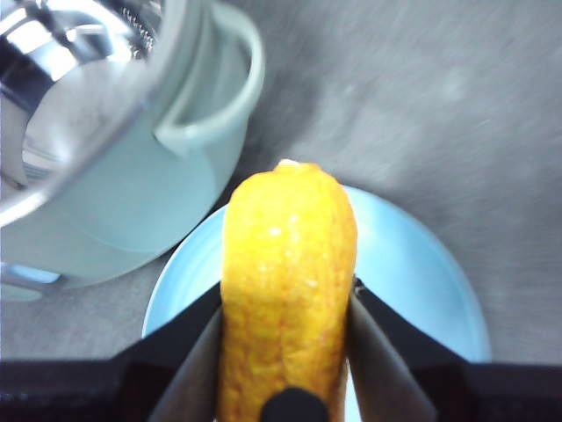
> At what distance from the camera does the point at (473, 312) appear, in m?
0.23m
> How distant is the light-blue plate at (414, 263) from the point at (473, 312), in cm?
4cm
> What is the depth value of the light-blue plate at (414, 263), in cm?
25cm
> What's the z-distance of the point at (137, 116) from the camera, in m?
0.17m
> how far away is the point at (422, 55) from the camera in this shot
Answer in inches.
12in
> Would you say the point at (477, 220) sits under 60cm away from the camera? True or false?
True
